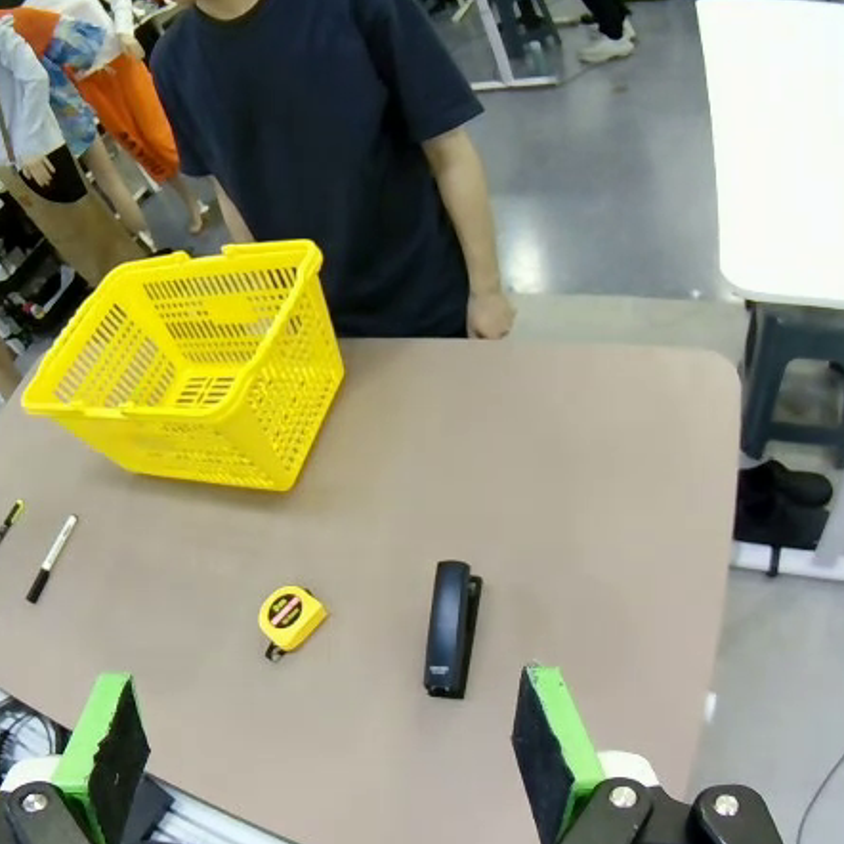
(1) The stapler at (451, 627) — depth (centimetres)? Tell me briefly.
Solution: About 57.5 centimeters from the camera.
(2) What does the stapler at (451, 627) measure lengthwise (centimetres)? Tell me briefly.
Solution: 12.0 centimeters end to end.
